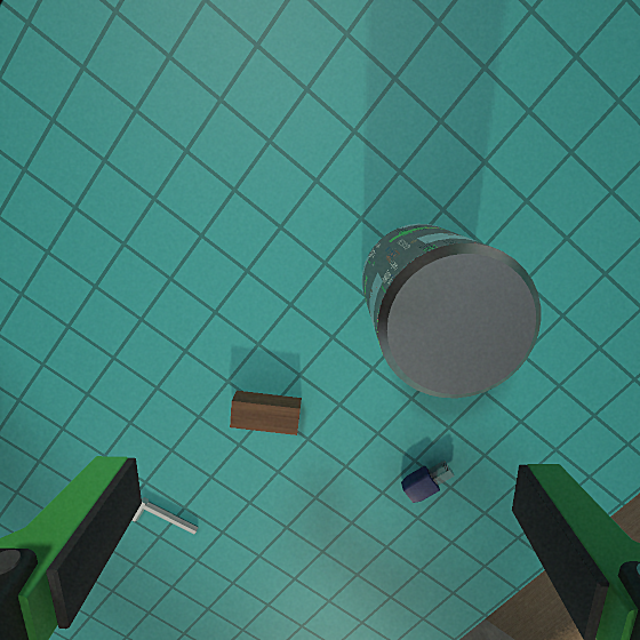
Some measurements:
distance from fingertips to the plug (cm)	26
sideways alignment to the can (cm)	right: 5
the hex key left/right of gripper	left
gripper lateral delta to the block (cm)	left: 4
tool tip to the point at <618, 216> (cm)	29
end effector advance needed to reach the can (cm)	10
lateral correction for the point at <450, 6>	right
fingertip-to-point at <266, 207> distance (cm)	22
